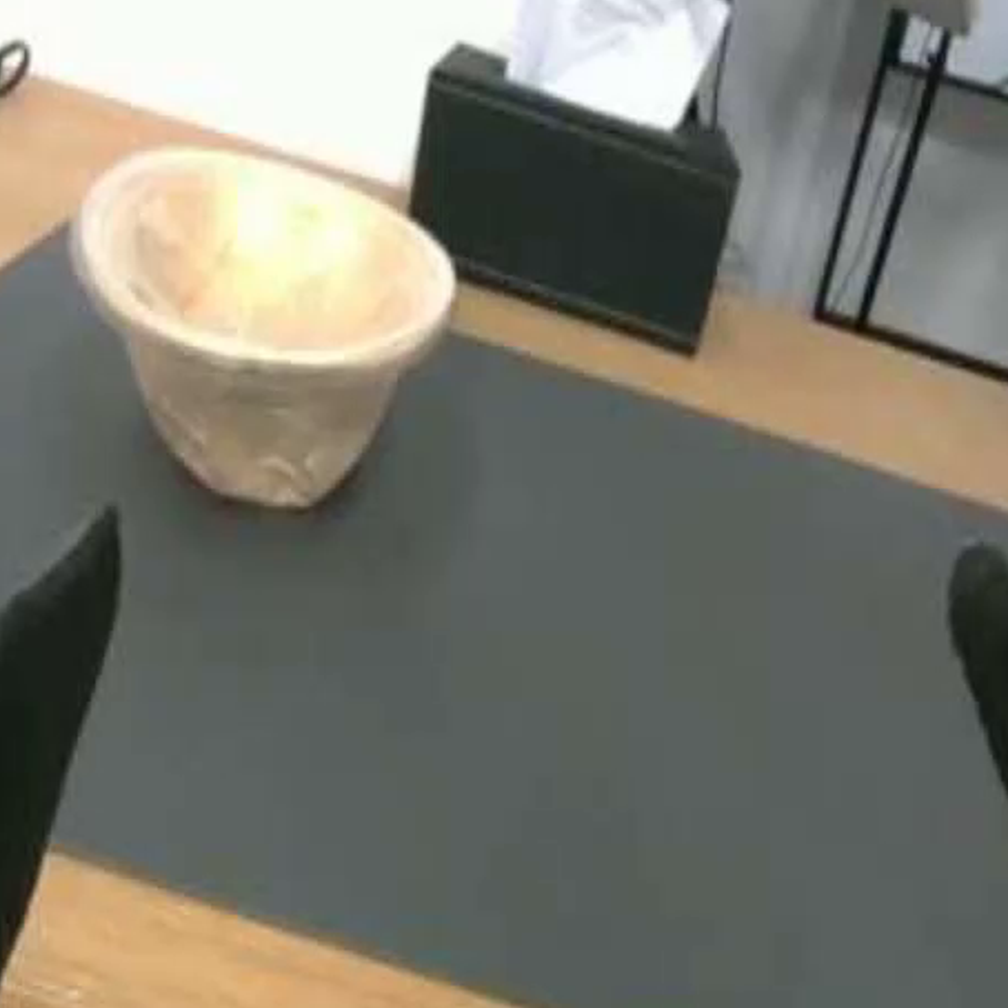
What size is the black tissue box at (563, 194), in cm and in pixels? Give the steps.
Physical span ≈ 19.1 cm
Edge pixels: (421, 147), (722, 248)
Apparent span = √((722 − 421)² + (248 − 147)²) = 317 px
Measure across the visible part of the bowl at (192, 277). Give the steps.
Physical span ≈ 13.0 cm
Edge pixels: (82, 206), (388, 404)
Apparent span = √((388 − 82)² + (404 − 206)²) = 364 px
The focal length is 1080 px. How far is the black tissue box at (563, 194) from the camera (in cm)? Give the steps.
Depth = focal length × physical span ÷ apparent span = 1080 × 19.1 ÷ 317 = 65.1 cm
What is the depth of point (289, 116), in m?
0.814
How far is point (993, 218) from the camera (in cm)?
269.1
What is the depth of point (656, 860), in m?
0.337
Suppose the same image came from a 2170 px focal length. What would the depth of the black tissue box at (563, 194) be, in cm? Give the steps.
Depth = focal length × physical span ÷ apparent span = 2170 × 19.1 ÷ 317 = 130.7 cm
